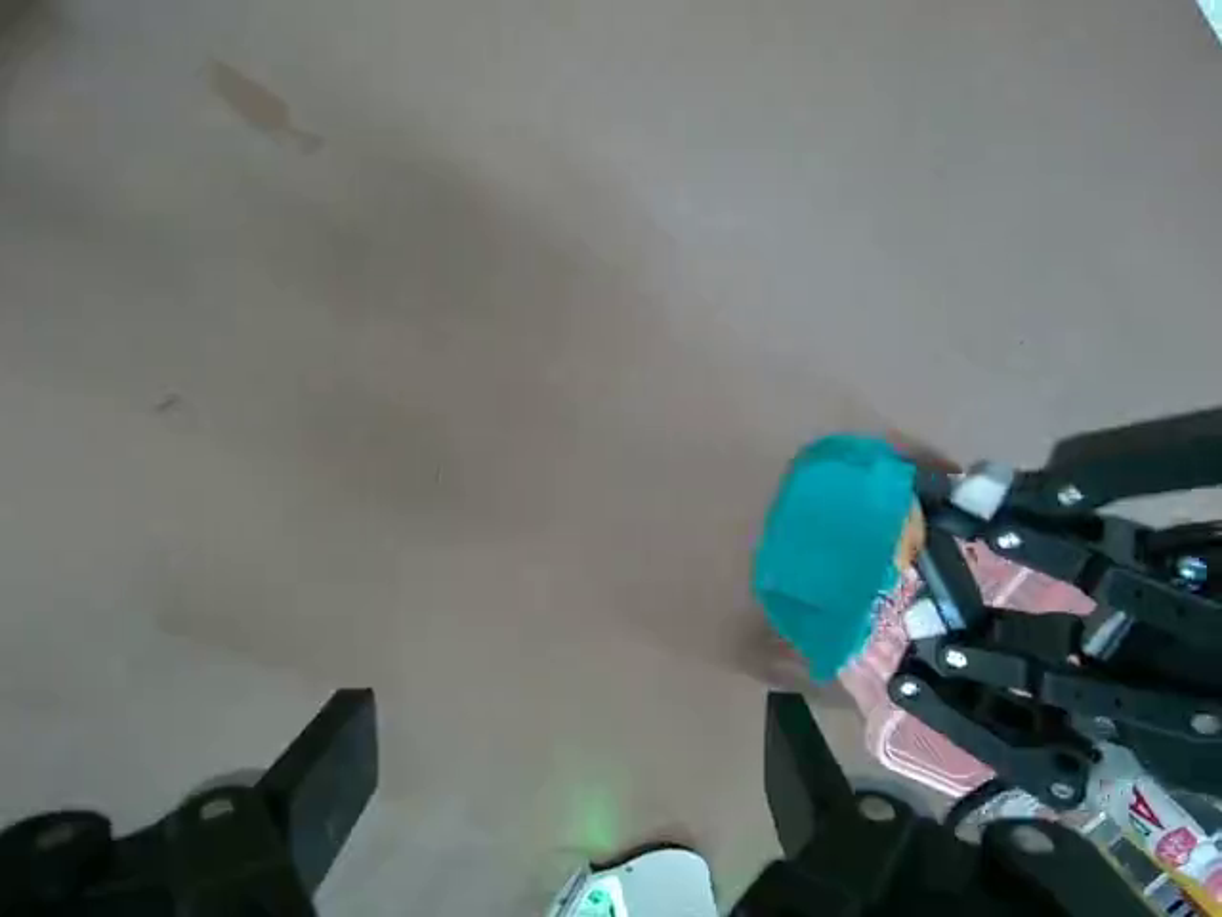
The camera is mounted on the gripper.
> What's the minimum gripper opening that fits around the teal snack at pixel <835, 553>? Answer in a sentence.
Edge to edge, the teal snack at pixel <835, 553> spans 4.7 cm.
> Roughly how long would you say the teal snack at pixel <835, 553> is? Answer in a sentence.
End to end, the teal snack at pixel <835, 553> spans about 7.2 cm.
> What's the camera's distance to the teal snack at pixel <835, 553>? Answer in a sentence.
Seen from the camera, the teal snack at pixel <835, 553> lies at a depth of 23.3 cm.
